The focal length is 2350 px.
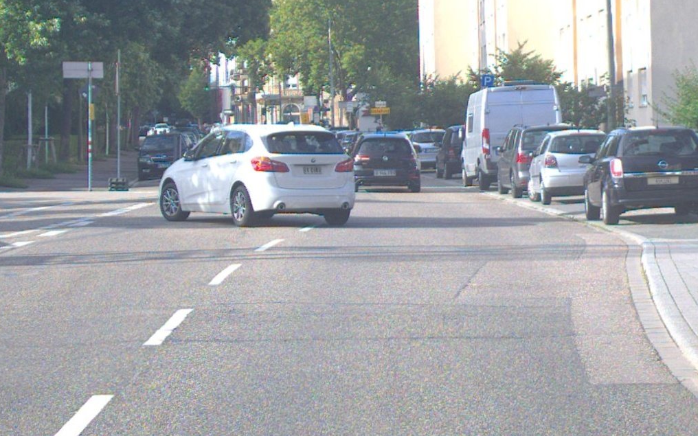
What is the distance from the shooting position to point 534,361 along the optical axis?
15104 mm

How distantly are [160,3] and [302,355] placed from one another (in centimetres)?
4864

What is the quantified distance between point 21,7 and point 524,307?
145 feet

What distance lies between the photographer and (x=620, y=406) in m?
12.9

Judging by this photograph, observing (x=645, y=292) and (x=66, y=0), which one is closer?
(x=645, y=292)

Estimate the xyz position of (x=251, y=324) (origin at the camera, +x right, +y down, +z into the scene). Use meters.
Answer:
(-0.74, 0.80, 17.88)

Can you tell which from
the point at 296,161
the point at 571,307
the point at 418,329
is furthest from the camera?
the point at 296,161

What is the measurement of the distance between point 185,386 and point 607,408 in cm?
269

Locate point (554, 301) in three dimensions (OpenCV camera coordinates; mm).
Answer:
(1701, 684, 19514)

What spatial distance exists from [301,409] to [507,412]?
44.2 inches

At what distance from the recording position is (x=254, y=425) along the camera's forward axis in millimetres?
12250

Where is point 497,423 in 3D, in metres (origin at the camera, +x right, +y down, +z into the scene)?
(0.77, 1.06, 12.21)

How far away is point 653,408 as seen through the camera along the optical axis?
44.0 ft

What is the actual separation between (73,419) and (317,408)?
137 centimetres

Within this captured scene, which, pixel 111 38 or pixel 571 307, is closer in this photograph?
pixel 571 307

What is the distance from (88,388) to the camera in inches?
556

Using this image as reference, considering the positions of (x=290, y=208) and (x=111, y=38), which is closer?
(x=290, y=208)

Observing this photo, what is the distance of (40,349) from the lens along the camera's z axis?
16.8m

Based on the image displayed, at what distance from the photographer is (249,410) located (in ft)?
42.1

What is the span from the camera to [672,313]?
18.1m

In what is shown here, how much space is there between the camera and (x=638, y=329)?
1686 cm

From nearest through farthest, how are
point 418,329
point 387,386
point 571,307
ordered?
point 387,386, point 418,329, point 571,307

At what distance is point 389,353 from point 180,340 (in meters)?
1.81
